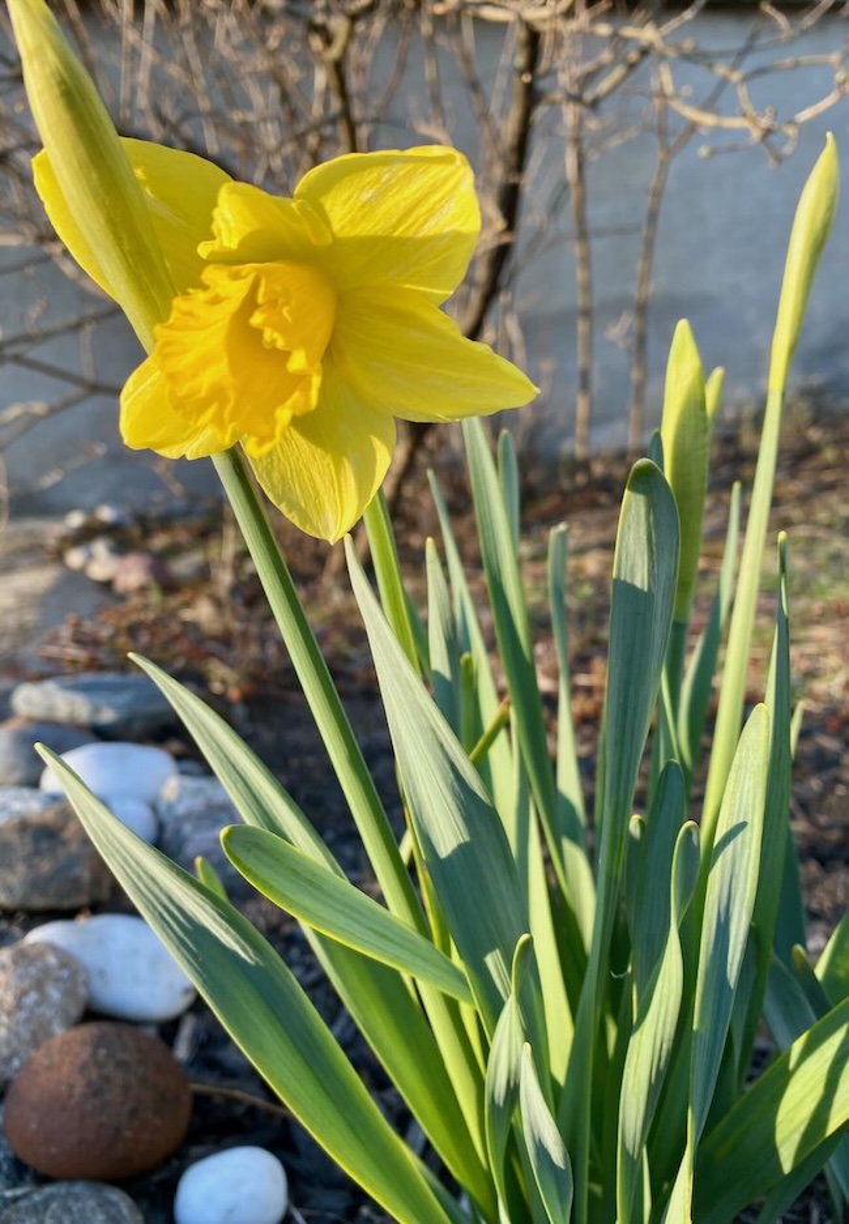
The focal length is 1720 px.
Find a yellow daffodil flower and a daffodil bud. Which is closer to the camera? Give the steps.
Yellow daffodil flower: pixel (306, 320), depth ≈ 29.7 cm
Daffodil bud: pixel (685, 452), depth ≈ 37.2 cm
Depths: 29.7 < 37.2
Closer to the camera: yellow daffodil flower
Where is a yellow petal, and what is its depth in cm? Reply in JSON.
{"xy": [421, 359], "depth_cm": 30.8}
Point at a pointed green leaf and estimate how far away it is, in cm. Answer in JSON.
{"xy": [348, 972], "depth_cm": 37.8}
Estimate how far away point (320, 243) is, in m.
0.300
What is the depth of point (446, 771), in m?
0.336
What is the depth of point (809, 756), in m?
0.789
